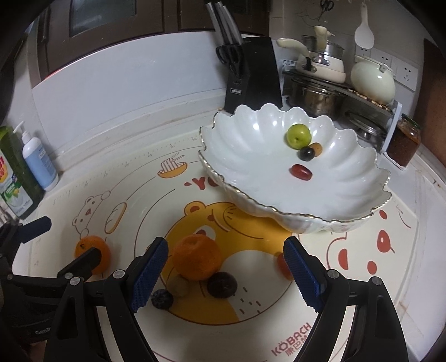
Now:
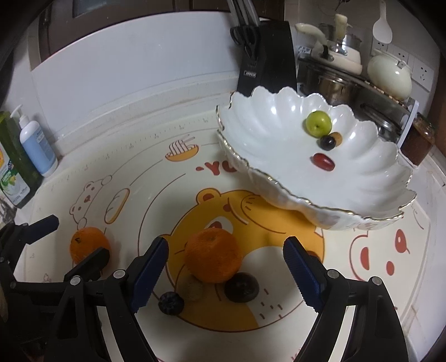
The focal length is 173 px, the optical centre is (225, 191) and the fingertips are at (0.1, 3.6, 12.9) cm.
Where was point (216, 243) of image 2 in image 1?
[198, 246]
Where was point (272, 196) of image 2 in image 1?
[243, 206]
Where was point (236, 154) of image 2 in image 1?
[214, 171]
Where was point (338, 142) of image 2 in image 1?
[317, 153]
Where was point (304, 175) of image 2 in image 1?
[281, 185]
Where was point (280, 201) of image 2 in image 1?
[250, 210]
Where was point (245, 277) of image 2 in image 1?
[223, 275]
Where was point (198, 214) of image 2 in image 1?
[186, 224]
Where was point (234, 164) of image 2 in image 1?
[214, 180]
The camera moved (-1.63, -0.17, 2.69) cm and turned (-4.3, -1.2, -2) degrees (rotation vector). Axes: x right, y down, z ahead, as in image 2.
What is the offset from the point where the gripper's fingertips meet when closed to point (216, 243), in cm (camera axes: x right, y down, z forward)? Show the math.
Match in image 1: (198, 246)
Lens distortion: too large to triangulate
Estimated depth ≈ 12.0 cm
Right of the camera ≈ -0.6 cm
Down from the camera ≈ 3.8 cm
From the fingertips = (right, down, depth) − fingertips = (-0.6, 3.8, 12.0) − (0.1, 3.6, 12.9) = (-0.7, 0.2, -0.9) cm
Is that point where the fingertips would close? yes
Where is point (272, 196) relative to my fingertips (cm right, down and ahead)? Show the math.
Match in image 1: (243, 206)
Lens distortion: small
Corrected for the turn = (243, 206) rotated by (4.3, 1.2, 2) degrees = (246, 194)
Disparity in x = 246 − 272 = -26 px
Pixels from centre = 246 − 225 = 21 px
Depth = (focal length × move right − pixels from centre × move ahead) ÷ disparity = (173 × (-1.63) − 21 × 2.69) ÷ (-26) = (-281.99 − 56.49) ÷ (-26) = -338.48 ÷ (-26) = 13.0 cm
Right of the camera = (x − centre x) × depth ÷ focal length = (272 − 225) × 13.0 ÷ 173 = 3.5 cm
Down from the camera = (y − centre y) × depth ÷ focal length = (196 − 191) × 13.0 ÷ 173 = 0.4 cm
From the fingertips = (right, down, depth) − fingertips = (3.5, 0.4, 13.0) − (0.1, 3.6, 12.9) = (3.4, -3.2, 0.1) cm
Is that point where the fingertips would close? no
